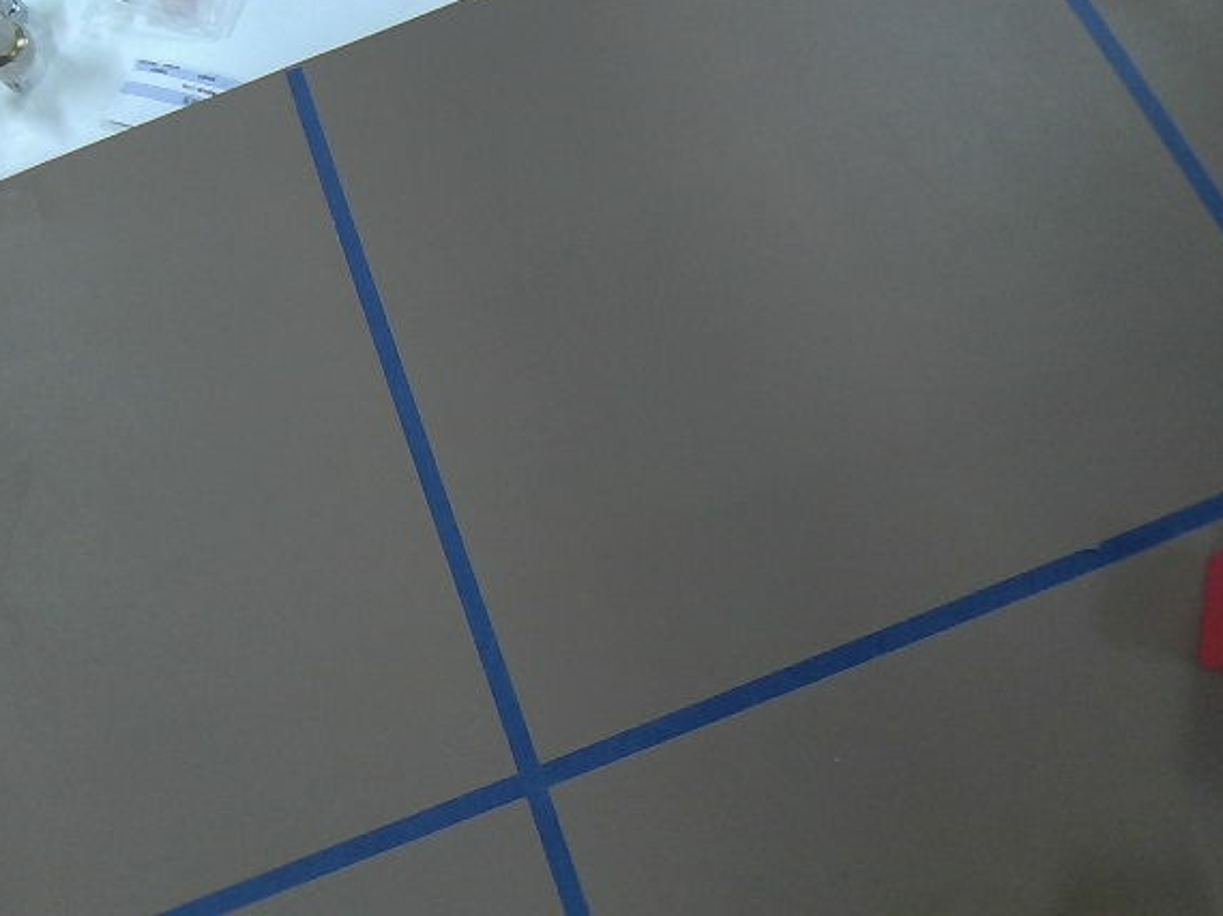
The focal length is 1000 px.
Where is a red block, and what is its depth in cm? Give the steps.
Position in the image: (1217, 578)
Edge pixels: (1214, 556), (1214, 668)
Apparent size = 668 − 556 = 112 px
Physical size ≈ 4.8 cm
Depth = focal length × physical size / apparent size = 1000 × 4.8 / 112 = 42.9 cm
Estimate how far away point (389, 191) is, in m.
0.534
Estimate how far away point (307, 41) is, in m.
0.675
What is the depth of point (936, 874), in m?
0.413
